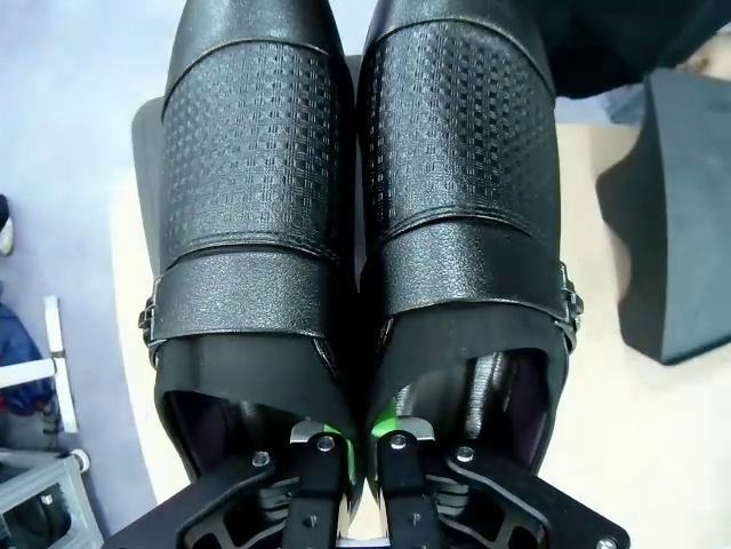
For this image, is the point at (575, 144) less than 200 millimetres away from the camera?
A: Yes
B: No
B: No
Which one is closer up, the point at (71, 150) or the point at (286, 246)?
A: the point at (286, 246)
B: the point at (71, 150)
A: the point at (286, 246)
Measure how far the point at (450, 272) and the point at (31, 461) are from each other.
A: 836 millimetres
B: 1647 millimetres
B: 1647 millimetres
